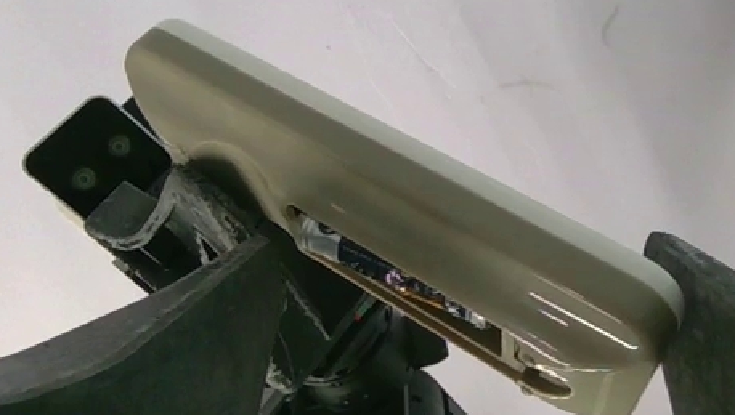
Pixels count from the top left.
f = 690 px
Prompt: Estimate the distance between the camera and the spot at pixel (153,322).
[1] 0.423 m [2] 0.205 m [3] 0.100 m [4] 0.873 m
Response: 3

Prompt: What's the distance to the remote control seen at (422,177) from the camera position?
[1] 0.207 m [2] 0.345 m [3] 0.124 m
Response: 3

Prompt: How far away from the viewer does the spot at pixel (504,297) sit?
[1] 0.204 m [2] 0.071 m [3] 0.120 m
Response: 3

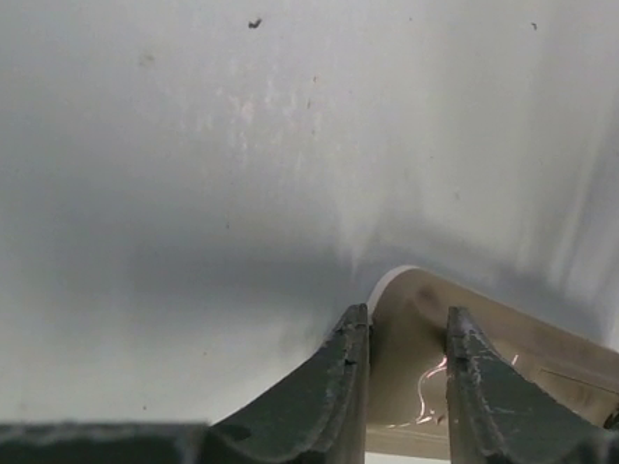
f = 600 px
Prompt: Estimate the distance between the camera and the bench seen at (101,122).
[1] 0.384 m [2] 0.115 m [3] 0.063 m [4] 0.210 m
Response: 2

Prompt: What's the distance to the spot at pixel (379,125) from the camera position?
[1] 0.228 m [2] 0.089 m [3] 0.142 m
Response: 3

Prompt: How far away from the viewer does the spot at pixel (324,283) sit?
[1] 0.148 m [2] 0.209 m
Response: 1

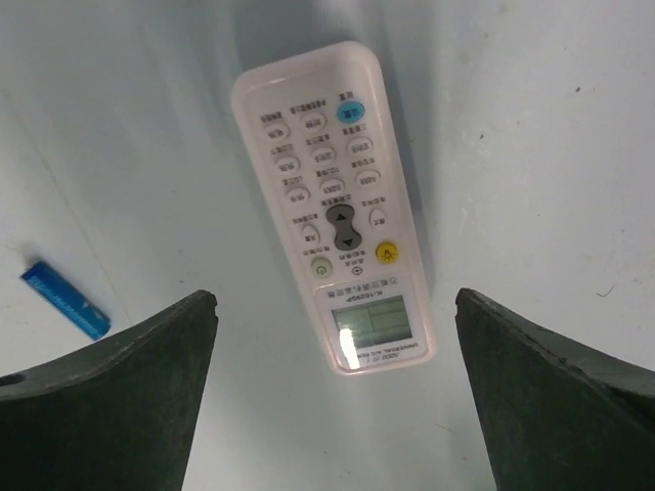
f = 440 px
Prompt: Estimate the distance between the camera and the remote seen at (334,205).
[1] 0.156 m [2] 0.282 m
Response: 1

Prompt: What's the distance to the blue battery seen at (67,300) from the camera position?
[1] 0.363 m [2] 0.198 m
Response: 2

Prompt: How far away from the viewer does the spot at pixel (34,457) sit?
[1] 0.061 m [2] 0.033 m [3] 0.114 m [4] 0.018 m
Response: 1

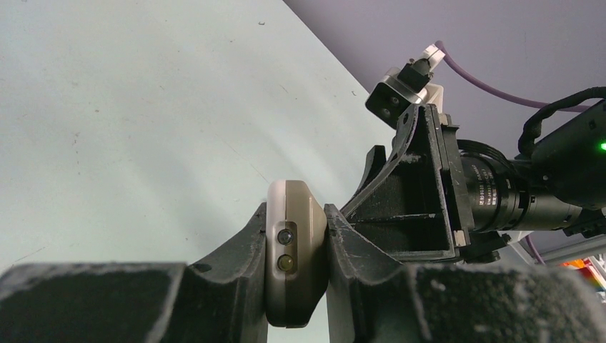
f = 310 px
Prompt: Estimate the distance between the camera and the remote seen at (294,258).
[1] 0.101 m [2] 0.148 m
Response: 1

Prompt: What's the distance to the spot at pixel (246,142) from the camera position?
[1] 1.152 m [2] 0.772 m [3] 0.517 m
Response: 3

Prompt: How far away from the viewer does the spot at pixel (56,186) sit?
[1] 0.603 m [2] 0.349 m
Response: 2

